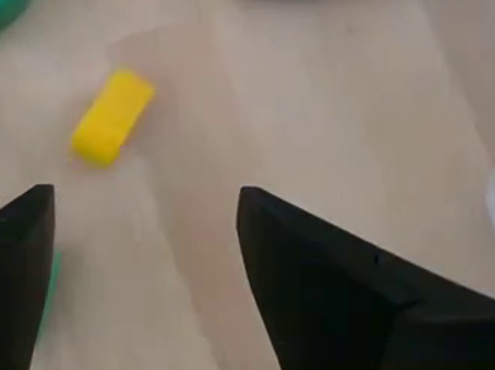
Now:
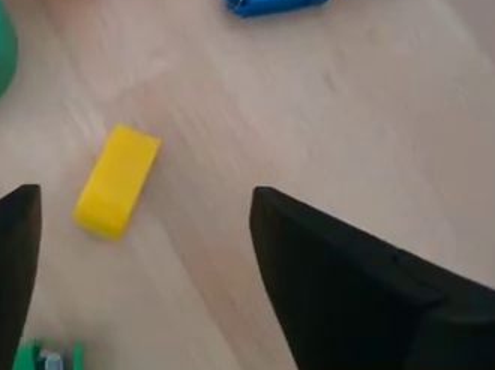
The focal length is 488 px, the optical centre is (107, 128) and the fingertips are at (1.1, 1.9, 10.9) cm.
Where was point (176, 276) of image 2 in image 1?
[149, 209]
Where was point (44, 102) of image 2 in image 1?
[54, 34]
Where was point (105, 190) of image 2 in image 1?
[100, 126]
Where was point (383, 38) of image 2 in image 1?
[366, 34]
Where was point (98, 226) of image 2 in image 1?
[89, 157]
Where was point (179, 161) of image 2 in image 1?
[168, 109]
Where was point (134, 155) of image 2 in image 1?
[130, 97]
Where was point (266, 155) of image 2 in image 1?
[245, 119]
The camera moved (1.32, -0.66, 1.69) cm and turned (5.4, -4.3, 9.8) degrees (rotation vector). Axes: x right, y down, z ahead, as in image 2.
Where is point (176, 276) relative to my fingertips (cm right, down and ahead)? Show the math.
Same point in image 1: (149, 209)
Lens distortion: small
Corrected for the turn = (149, 209) rotated by (-5.4, 4.3, -9.8) degrees = (205, 246)
Parallax in y = 246 - 276 = -30 px
Pixels from centre = 246 - 128 = 118 px
Depth = (focal length × move down - pixels from centre × move ahead) / parallax = (488 × (-0.66) - 118 × 1.69) / (-30) = (-322.08 - 199.42) / (-30) = -521.5 / (-30) = 17.4 cm
Right of the camera = (x - centre x) × depth / focal length = (176 - 107) × 17.4 / 488 = 2.5 cm
Down from the camera = (y - centre y) × depth / focal length = (276 - 128) × 17.4 / 488 = 5.3 cm
Offset = (right, down, depth) - fingertips = (2.5, 5.3, 17.4) - (1.1, 1.9, 10.9) = (1.4, 3.4, 6.5) cm
Between the fingers? no
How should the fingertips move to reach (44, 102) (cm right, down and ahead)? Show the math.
Same point in image 1: (54, 34)
Lens distortion: small
Corrected for the turn = (54, 34) rotated by (-5.4, 4.3, -9.8) degrees = (80, 88)
Parallax in x = 80 - 44 = 36 px
Pixels from centre = 80 - 107 = -27 px
Depth = (focal length × move right - pixels from centre × move ahead) / parallax = (488 × 1.32 - (-27) × 1.69) / 36 = (644.16 - (-45.63)) / 36 = 689.79 / 36 = 19.2 cm
Right of the camera = (x - centre x) × depth / focal length = (44 - 107) × 19.2 / 488 = -2.5 cm
Down from the camera = (y - centre y) × depth / focal length = (102 - 128) × 19.2 / 488 = -1.0 cm
Offset = (right, down, depth) - fingertips = (-2.5, -1.0, 19.2) - (1.1, 1.9, 10.9) = (-3.6, -2.9, 8.3) cm
Between the fingers? no
